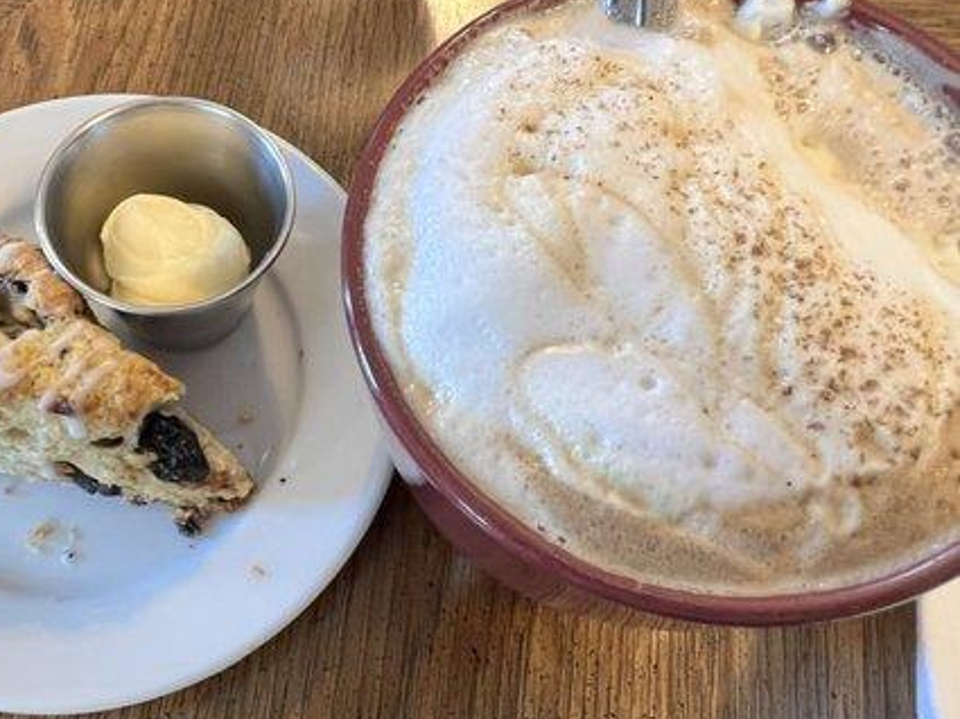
Please work out how wide the stainless steel ramekin is. (Unit: metres) A rough figure will do.
~0.06 m.
please estimate depth for the butter pat
(Unit: metres) A rough figure will do.
~0.43 m.
I'm curious how wide the butter pat is. (Unit: metres) A rough figure will do.
~0.04 m.
So how far away from us is the stainless steel ramekin in this picture? (Unit: metres) A rough figure will do.
~0.45 m.
